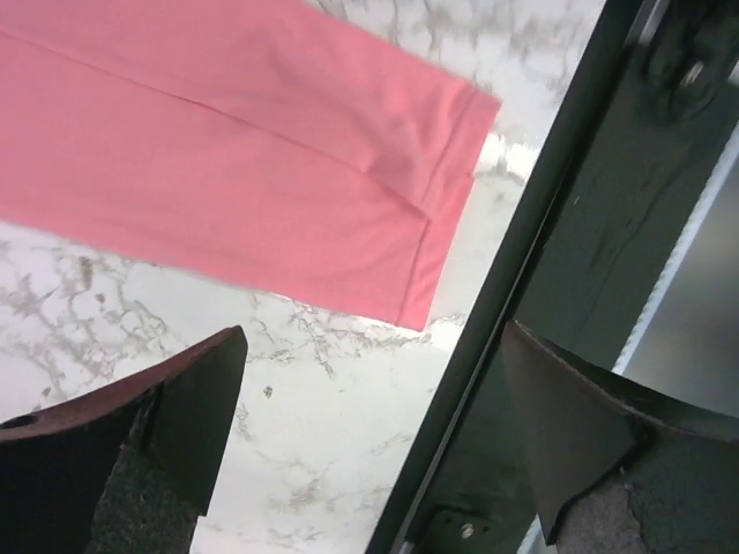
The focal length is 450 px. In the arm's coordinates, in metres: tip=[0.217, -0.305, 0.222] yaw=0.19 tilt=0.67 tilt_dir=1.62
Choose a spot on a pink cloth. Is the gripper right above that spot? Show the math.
Pink cloth: at (252, 143)
Going straight down, the gripper lands at: (346, 242)
Offset right in the picture ≈ -0.068 m
Offset up in the picture ≈ 0.076 m
Picture right, in the arm's axes = (cos(yaw), sin(yaw)) = (cos(0.19), sin(0.19)) = (0.982, 0.189)
Picture up, in the arm's axes = (-sin(yaw), cos(yaw)) = (-0.189, 0.982)
Move = offset right × picture right + offset up × picture up = -0.068 × (0.982, 0.189) + 0.076 × (-0.189, 0.982) = (-0.081, 0.062) m
New position = tip + move = (0.217, -0.305) + (-0.081, 0.062) = (0.136, -0.243) m
Length of the move = √((-0.081)² + 0.062²) = 0.102 m
Lined up (within 0.02 m)? 0.102 ≥ 0.02, so no
